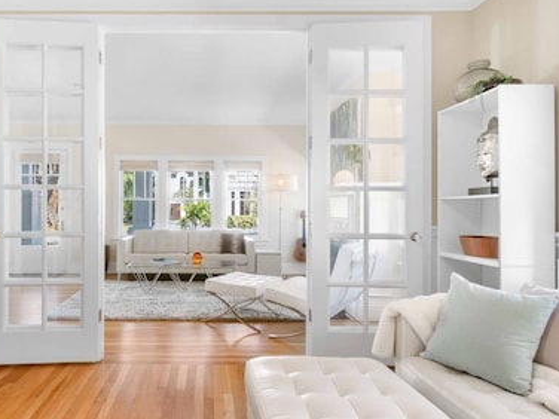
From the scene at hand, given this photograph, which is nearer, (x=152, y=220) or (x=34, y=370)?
(x=34, y=370)

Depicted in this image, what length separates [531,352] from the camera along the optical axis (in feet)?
6.60

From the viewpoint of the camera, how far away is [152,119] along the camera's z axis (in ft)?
24.8

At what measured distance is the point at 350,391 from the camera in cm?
189

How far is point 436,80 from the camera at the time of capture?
3.45 meters

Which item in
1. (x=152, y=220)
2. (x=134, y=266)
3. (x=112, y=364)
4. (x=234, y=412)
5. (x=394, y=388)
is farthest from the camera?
(x=152, y=220)

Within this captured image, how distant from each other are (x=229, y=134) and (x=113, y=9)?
4.73 m

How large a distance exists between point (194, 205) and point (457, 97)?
5368 mm

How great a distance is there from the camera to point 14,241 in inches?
125

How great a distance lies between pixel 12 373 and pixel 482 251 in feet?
9.95

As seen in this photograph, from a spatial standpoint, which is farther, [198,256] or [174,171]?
[174,171]

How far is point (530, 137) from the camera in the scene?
270cm

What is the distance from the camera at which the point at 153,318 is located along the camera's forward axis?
4.41 m

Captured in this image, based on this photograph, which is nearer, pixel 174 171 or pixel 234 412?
pixel 234 412

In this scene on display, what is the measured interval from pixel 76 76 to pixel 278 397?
2611 millimetres

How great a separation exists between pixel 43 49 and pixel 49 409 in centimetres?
235

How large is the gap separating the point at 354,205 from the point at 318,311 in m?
0.78

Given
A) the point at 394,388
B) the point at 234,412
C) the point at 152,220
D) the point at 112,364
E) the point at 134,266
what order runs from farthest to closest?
1. the point at 152,220
2. the point at 134,266
3. the point at 112,364
4. the point at 234,412
5. the point at 394,388

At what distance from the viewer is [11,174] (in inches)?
123

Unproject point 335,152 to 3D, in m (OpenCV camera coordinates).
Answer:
(0.37, -0.40, 3.34)

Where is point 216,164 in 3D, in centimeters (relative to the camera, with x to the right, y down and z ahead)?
(-110, -77, 783)

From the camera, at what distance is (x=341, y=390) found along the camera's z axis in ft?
6.24

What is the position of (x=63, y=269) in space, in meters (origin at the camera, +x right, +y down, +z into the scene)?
(-1.52, 0.42, 3.11)
